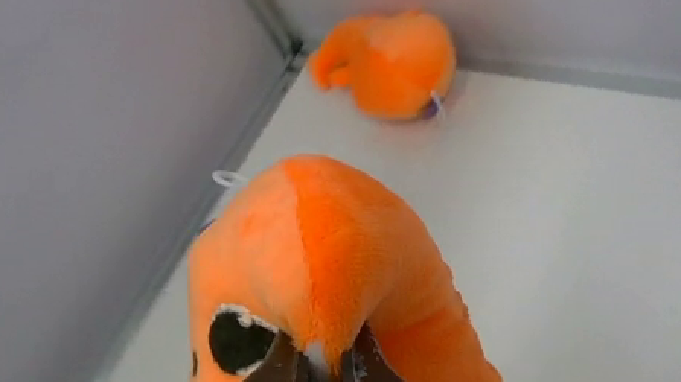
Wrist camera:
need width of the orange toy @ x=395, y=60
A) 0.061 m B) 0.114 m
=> B
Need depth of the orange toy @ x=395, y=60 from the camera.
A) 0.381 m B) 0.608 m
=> B
